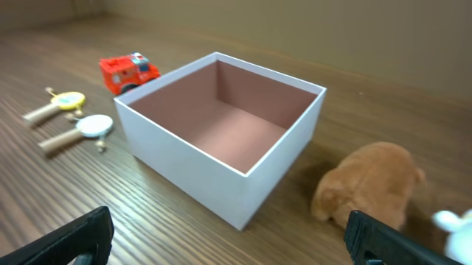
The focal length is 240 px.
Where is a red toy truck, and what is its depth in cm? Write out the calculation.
Position in the image: (128, 70)
Edges: (104, 79), (148, 61)
Size in the image = sqrt((148 - 104)^2 + (79 - 61)^2) = 48 px
Physical size: about 7.9 cm
Depth = focal length * physical size / size in the image = 240 * 7.9 / 48 = 39.5 cm
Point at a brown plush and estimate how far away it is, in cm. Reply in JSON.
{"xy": [369, 185], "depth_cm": 21.4}
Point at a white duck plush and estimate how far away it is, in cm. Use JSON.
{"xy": [456, 224], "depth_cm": 23.5}
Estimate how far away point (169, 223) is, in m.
0.26
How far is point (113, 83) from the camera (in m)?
0.40
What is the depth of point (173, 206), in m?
0.28
